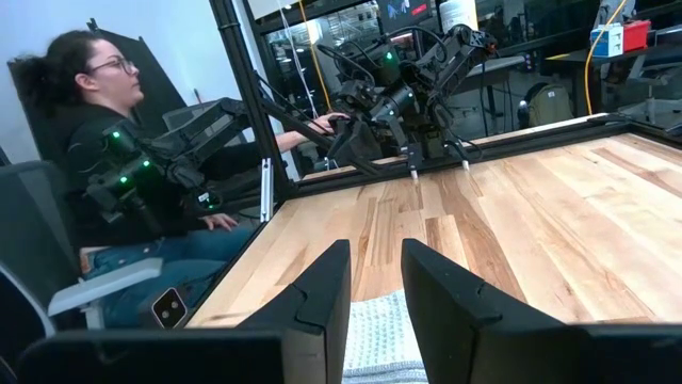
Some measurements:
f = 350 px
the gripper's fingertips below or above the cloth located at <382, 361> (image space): above
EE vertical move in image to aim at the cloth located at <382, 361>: down
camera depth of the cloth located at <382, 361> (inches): 11.6
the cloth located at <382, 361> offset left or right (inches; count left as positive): -0.7
